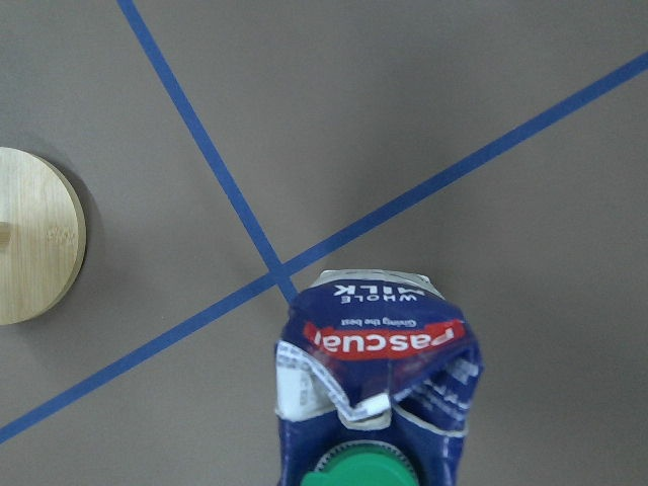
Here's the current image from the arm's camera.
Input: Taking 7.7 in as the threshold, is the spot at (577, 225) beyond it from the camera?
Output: Yes
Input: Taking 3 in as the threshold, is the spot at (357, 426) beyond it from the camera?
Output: Yes
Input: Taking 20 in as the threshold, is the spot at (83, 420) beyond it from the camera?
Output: No
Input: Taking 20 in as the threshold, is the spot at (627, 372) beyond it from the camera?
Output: No
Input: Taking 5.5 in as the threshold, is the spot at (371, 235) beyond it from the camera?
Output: Yes
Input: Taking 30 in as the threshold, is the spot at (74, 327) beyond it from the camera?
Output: No
